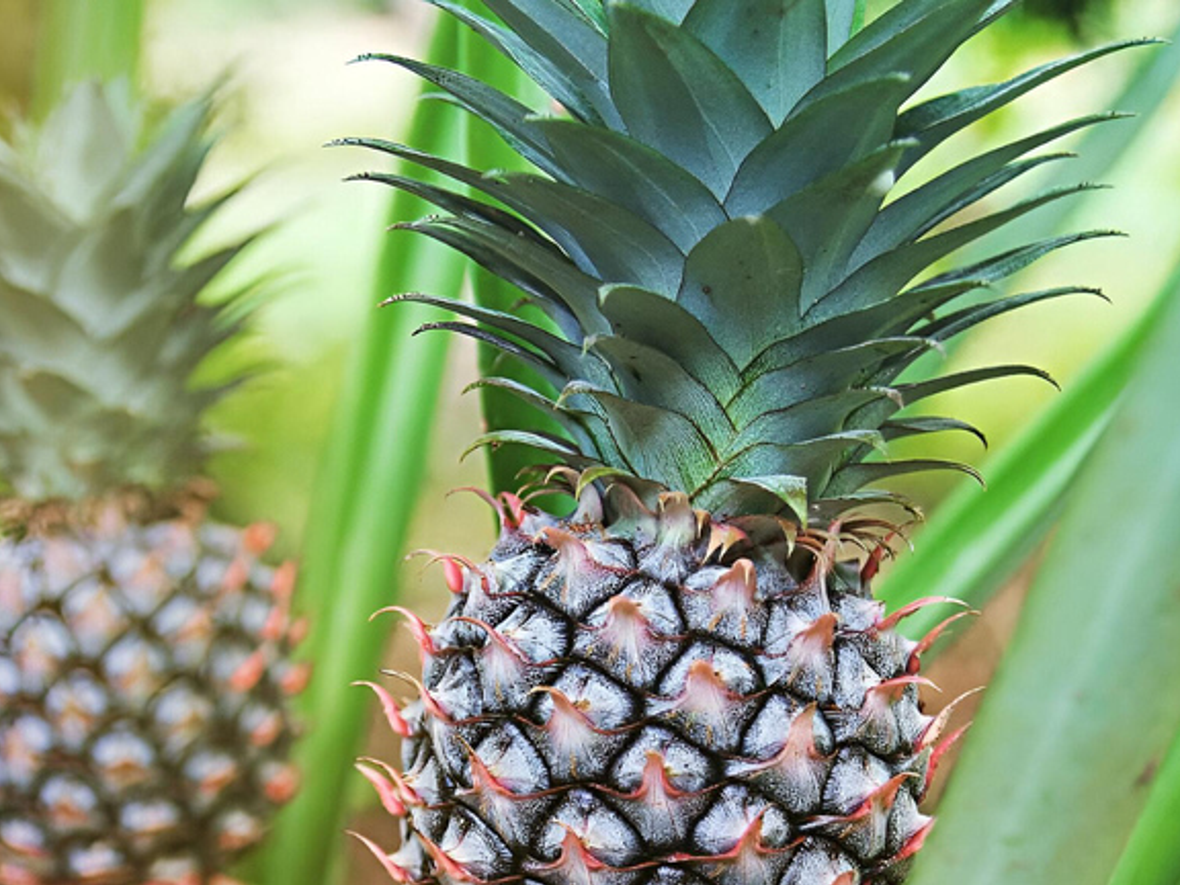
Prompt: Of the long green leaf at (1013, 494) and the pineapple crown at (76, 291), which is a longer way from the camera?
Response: the pineapple crown

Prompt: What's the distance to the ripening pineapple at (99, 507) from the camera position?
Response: 41.4 centimetres

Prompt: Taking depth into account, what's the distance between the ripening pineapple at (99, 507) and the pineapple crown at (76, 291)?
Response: 6.2 centimetres

